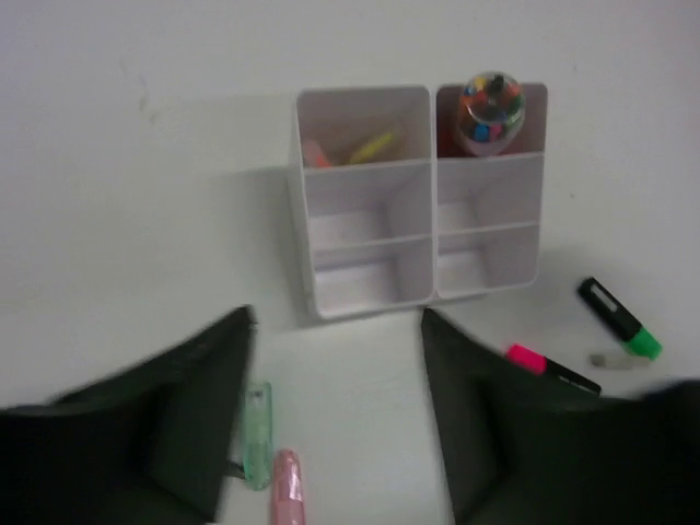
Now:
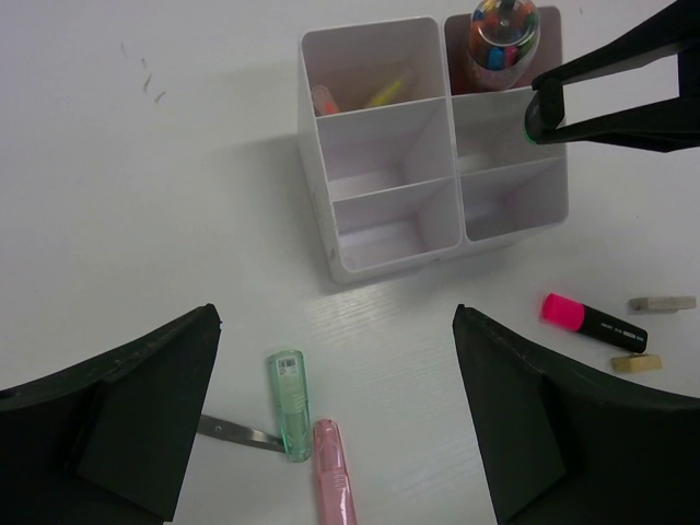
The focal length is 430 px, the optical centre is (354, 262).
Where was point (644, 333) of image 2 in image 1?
[598, 387]
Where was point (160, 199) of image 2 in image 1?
[145, 221]
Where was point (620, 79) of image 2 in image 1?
[603, 140]
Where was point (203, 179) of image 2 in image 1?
[190, 205]
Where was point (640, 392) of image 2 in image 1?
on the gripper
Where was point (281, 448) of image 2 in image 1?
[243, 476]
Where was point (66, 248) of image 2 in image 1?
[46, 263]
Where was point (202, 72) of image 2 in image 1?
[199, 97]
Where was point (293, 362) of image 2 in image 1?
[261, 393]
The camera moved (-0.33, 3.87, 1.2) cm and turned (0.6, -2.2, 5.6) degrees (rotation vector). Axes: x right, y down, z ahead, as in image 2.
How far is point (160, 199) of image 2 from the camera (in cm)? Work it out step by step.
Same point in image 1: (145, 221)
Lens distortion: small
Corrected for the turn = (145, 221) rotated by (-0.6, 2.2, -5.6) degrees = (162, 246)
Disparity in y = 246 − 199 = 47 px
Pixels from centre = 246 − 262 = -16 px
Depth = (focal length × move down − pixels from centre × move ahead) ÷ disparity = (430 × 3.87 − (-16) × 1.2) ÷ 47 = (1664.1 − (-19.2)) ÷ 47 = 1683.3 ÷ 47 = 35.8 cm
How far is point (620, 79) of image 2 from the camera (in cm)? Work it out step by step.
Same point in image 1: (603, 140)
Lens distortion: small
Corrected for the turn = (603, 140) rotated by (-0.6, 2.2, -5.6) degrees = (611, 117)
Disparity in y = 117 − 79 = 38 px
Pixels from centre = 117 − 262 = -145 px
Depth = (focal length × move down − pixels from centre × move ahead) ÷ disparity = (430 × 3.87 − (-145) × 1.2) ÷ 38 = (1664.1 − (-174)) ÷ 38 = 1838.1 ÷ 38 = 48.4 cm
